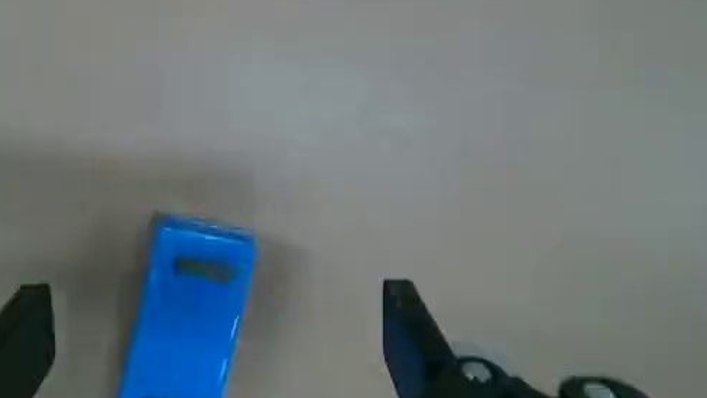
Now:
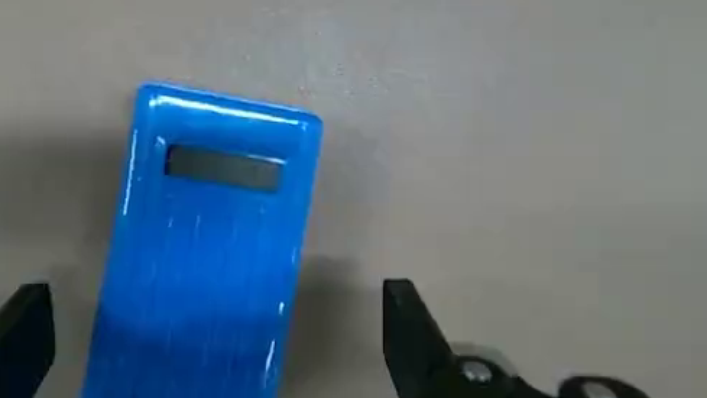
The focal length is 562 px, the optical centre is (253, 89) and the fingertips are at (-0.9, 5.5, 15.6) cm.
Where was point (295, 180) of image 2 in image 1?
[241, 276]
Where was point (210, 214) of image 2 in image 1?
[194, 294]
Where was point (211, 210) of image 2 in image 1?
[197, 292]
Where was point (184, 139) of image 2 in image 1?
[182, 254]
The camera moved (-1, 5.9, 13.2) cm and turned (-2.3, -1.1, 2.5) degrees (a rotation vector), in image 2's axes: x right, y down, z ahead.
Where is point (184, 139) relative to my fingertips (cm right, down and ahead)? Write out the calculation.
Same point in image 1: (182, 254)
Lens distortion: small
Without the rotation = (182, 254) rotated by (2.3, 1.1, -2.5) degrees = (200, 232)
Shift in y = 232 - 139 = 93 px
Pixels from centre = 232 - 89 = 143 px
Depth = (focal length * move down - pixels from centre * move ahead) / shift = (562 * 5.9 - 143 * 13.2) / 93 = (3315.8 - 1887.6) / 93 = 1428.2 / 93 = 15.4 cm
Right of the camera = (x - centre x) * depth / focal length = (184 - 253) * 15.4 / 562 = -1.9 cm
Down from the camera = (y - centre y) * depth / focal length = (139 - 89) * 15.4 / 562 = 1.4 cm
Offset = (right, down, depth) - fingertips = (-1.9, 1.4, 15.4) - (-0.9, 5.5, 15.6) = (-1.0, -4.1, -0.2) cm
Between the fingers? no
